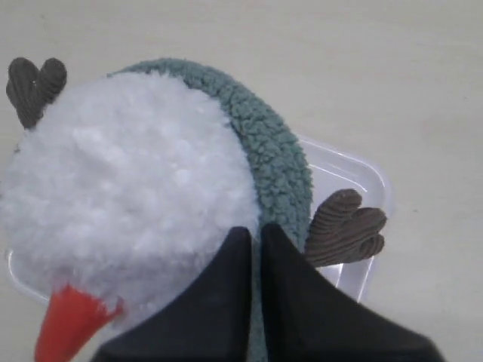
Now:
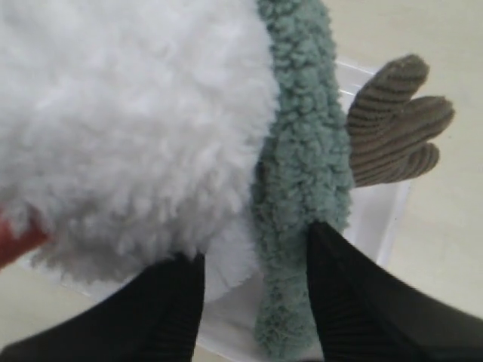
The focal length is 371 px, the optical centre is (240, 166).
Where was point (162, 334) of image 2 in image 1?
on the gripper
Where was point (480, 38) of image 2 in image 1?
[407, 123]
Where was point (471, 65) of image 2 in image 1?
[407, 148]
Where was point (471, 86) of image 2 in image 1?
[413, 165]
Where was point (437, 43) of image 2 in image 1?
[376, 136]
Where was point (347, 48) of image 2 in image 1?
[308, 159]
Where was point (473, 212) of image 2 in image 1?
[448, 269]
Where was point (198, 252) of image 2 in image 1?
on the gripper
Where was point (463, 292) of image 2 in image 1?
[461, 340]
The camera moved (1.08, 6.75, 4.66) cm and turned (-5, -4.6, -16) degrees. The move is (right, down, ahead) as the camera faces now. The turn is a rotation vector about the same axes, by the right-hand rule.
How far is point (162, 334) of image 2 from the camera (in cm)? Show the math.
Same point in image 1: it moves with the camera, so can't triangulate
Estimated depth ≈ 6.8 cm
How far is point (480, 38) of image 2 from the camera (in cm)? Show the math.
Same point in image 1: (407, 123)
Lens distortion: small
Corrected for the turn = (407, 123) rotated by (5, 4.6, 16) degrees = (456, 142)
Shift in y = 142 - 38 = 104 px
Pixels from centre = 142 - 166 = -24 px
Depth = (focal length * move down - pixels from centre * move ahead) / shift = (371 * 6.75 - (-24) * 4.66) / 104 = (2504.25 - (-111.84)) / 104 = 2616.09 / 104 = 25.2 cm
